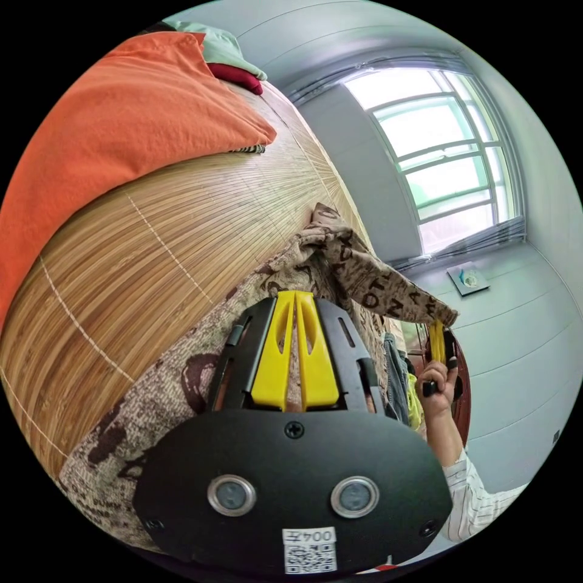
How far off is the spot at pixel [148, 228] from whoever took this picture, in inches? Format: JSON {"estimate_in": 5.0}
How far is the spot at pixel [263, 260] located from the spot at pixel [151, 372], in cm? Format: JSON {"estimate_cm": 22.2}
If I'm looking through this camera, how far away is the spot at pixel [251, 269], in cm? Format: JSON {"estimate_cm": 24.8}
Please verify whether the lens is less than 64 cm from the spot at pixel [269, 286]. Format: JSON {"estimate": true}
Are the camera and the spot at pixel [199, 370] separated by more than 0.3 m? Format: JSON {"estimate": false}
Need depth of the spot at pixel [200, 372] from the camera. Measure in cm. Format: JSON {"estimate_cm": 12.8}
